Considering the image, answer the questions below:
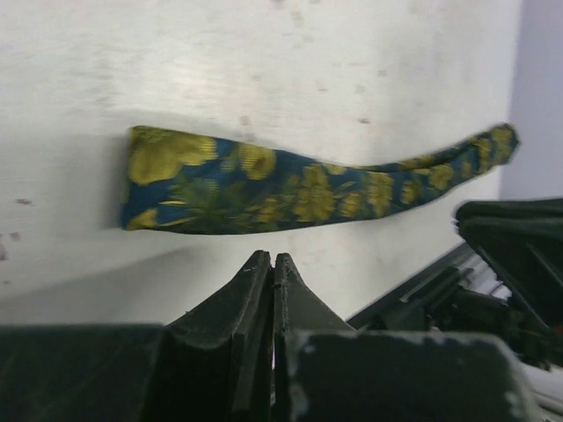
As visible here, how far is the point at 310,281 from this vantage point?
0.260 m

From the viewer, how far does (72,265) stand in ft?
0.458

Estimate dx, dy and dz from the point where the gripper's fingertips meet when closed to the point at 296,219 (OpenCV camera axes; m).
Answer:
(0.012, -0.014, 0.068)

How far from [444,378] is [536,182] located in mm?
789

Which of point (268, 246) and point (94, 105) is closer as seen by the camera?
point (94, 105)

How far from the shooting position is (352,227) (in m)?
0.293

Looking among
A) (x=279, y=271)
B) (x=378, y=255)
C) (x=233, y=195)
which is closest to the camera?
(x=279, y=271)

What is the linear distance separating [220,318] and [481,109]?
556mm

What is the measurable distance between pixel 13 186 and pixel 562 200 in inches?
10.91

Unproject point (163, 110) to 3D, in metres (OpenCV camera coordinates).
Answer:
(-0.049, -0.042, 0.159)

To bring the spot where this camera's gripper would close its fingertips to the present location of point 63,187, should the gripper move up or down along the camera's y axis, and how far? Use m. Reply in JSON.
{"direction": "up", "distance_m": 0.027}

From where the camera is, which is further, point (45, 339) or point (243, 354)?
point (243, 354)

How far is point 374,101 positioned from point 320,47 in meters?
0.078

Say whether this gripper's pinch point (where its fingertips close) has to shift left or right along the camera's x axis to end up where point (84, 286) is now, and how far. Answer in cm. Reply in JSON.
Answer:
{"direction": "left", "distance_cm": 7.2}

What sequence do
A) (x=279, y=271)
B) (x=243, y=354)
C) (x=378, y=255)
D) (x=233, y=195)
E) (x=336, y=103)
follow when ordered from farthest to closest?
(x=378, y=255) → (x=336, y=103) → (x=233, y=195) → (x=279, y=271) → (x=243, y=354)

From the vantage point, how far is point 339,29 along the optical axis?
0.246 m

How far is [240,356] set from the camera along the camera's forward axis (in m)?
0.068

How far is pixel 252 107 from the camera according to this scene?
19.7 centimetres

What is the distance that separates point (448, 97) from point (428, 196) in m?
0.124

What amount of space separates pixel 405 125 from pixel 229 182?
23.7cm

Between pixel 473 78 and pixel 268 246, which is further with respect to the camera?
pixel 473 78

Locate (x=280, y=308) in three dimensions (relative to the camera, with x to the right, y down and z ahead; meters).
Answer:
(0.000, 0.022, 0.088)

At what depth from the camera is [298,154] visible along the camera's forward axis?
23.2cm

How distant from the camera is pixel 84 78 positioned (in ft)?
0.441

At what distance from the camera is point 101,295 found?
150mm

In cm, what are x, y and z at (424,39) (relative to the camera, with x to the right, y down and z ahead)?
(13.1, -15.8, 34.7)

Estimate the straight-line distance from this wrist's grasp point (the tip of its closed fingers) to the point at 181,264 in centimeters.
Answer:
5.1
